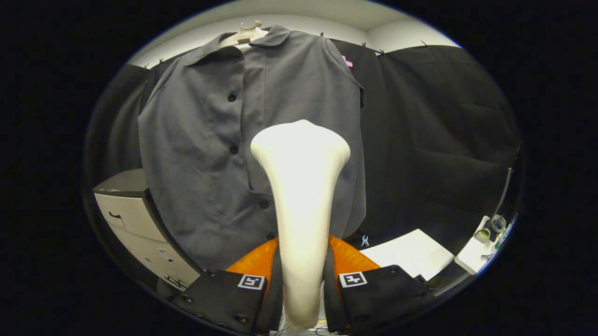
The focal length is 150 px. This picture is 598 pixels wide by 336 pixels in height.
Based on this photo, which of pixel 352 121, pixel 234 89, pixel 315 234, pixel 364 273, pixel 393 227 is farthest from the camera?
pixel 393 227

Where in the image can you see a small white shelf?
[476,254]

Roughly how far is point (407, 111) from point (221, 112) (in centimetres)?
109.9

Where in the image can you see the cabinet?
(131, 214)

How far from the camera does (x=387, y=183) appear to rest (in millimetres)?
1001

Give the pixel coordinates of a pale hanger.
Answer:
(245,33)

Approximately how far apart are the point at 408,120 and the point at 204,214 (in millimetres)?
1184

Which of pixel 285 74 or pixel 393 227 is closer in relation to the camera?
pixel 285 74

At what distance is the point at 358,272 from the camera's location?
0.064 metres

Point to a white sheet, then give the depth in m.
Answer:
(411,254), 0.452 m

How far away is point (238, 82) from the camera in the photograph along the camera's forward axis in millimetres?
203

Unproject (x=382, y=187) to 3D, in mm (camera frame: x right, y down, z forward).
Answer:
(611, 157, 1034)

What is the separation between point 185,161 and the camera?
216mm

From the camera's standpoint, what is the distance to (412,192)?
86.3cm

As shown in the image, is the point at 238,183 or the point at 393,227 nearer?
the point at 238,183

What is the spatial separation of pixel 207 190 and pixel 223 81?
0.233 metres

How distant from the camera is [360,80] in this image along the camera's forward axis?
2.917 ft

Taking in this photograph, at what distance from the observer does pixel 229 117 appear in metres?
0.213

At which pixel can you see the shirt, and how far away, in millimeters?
(205, 140), 218 millimeters

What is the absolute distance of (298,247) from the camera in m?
0.098

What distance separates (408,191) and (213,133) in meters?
1.165

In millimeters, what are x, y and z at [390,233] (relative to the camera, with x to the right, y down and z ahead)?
(753, 631, 1027)
